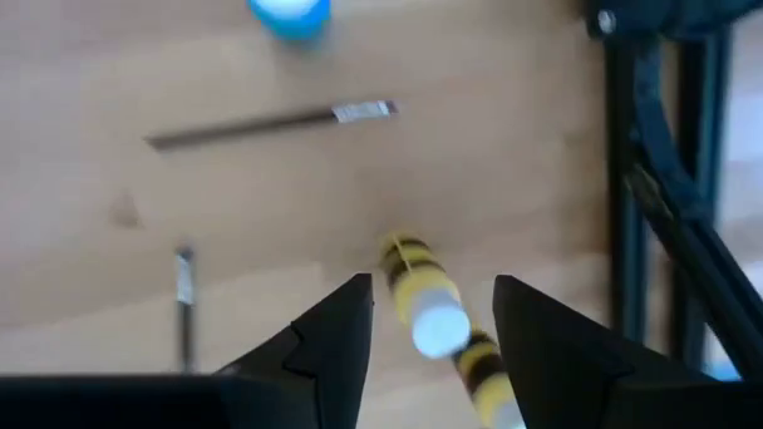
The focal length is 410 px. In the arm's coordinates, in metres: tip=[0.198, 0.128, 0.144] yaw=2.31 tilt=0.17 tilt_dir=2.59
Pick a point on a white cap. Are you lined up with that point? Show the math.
White cap: at (439, 319)
Where the gripper would land: (376, 174)
Gap right in the picture ~ 0.018 m
Gap up in the picture ~ -0.049 m
Picture right, in the arm's axes = (cos(yaw), sin(yaw)) = (cos(2.31), sin(2.31)) = (-0.674, 0.739)
Picture up, in the arm's axes = (-sin(yaw), cos(yaw)) = (-0.739, -0.674)
Move = gap right * picture right + gap up * picture up = 0.018 * (-0.674, 0.739) + (-0.049) * (-0.739, -0.674) = (0.024, 0.046) m
New position = tip + move = (0.198, 0.128) + (0.024, 0.046) = (0.222, 0.174) m
Length of the move = sqrt(0.024**2 + 0.046**2) = 0.052 m
Lined up (within 0.02 m)? 0.052 >= 0.02, so no
